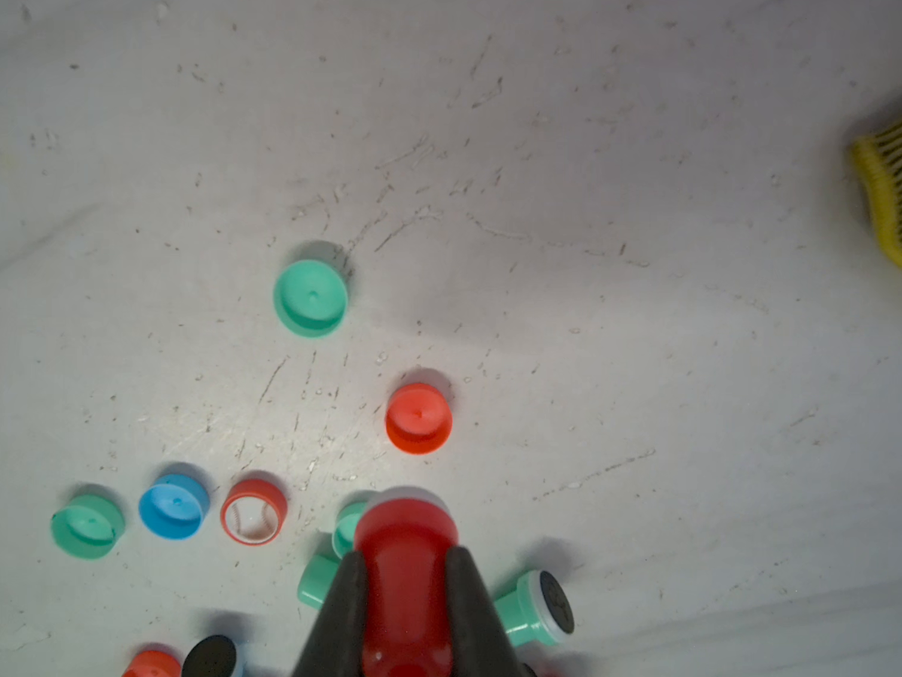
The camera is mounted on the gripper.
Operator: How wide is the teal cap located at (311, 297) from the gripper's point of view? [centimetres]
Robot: 2.8 centimetres
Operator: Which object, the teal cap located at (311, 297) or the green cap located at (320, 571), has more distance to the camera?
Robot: The green cap
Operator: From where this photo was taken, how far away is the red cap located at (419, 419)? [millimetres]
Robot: 164 millimetres
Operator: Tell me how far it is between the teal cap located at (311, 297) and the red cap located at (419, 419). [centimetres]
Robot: 6.2 centimetres
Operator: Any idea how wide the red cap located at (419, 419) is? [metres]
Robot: 0.027 metres
